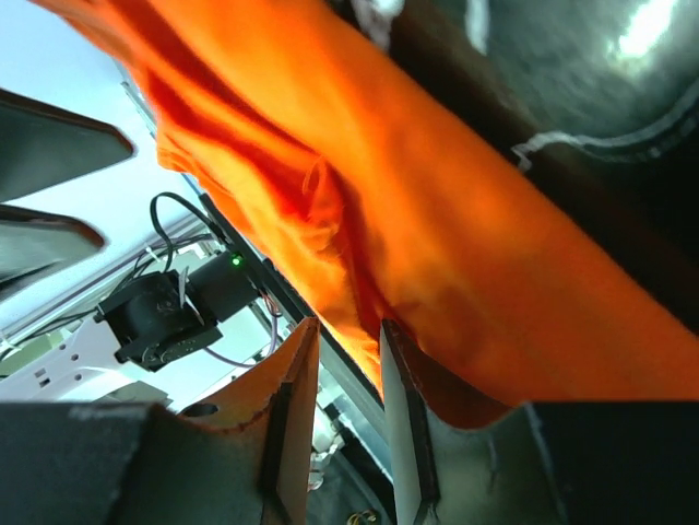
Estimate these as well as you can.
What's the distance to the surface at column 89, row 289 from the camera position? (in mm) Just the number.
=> 731
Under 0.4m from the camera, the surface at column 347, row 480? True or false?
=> false
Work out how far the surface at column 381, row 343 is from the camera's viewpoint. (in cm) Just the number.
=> 13.0
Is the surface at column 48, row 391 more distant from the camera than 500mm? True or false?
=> false
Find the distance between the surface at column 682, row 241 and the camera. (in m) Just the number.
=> 0.053
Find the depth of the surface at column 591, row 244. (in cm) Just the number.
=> 6.2
